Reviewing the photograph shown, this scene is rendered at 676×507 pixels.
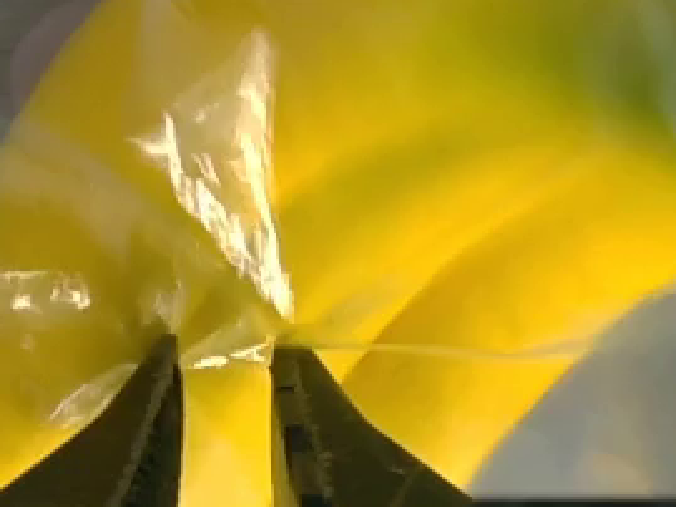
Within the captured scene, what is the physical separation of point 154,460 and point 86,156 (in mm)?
65

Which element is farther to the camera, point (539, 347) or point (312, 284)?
point (539, 347)

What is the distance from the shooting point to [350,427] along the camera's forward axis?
0.355ft

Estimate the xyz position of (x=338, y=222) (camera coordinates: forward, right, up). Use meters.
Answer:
(0.164, 0.000, 0.005)

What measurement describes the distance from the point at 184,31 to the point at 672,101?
0.096 metres

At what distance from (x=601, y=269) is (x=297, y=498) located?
117mm

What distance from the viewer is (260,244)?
0.518ft

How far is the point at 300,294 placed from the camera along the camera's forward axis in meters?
0.164

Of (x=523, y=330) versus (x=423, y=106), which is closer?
(x=423, y=106)

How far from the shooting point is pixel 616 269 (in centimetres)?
19.3

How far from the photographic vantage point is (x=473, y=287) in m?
0.181

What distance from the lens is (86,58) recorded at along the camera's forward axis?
0.143 meters

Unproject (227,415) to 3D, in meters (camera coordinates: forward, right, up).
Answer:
(0.164, -0.019, -0.027)

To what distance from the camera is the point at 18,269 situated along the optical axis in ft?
0.493

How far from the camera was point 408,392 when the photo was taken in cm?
17.8

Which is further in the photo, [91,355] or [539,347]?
[539,347]

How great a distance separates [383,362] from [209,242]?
4.1 centimetres

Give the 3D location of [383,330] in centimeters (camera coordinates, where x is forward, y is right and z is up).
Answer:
(17.6, 0.8, -1.3)

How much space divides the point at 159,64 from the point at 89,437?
0.209 feet

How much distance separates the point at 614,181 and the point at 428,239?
0.038 metres

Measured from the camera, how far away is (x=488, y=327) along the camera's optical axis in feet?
0.598
